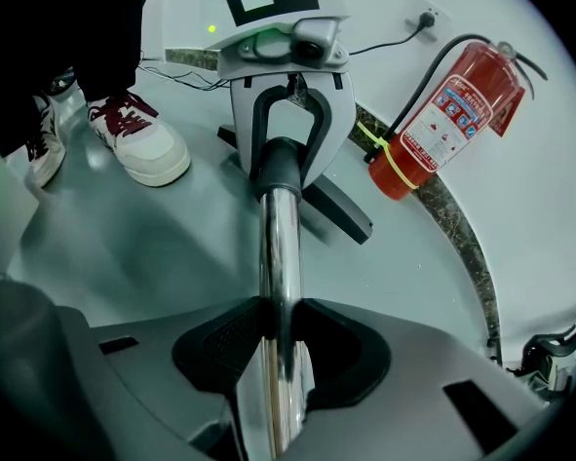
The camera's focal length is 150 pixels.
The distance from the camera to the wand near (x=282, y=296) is 3.9 inches.
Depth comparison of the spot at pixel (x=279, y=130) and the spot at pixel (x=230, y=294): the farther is the spot at pixel (x=279, y=130).
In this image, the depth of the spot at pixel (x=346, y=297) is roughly 8.2 inches.
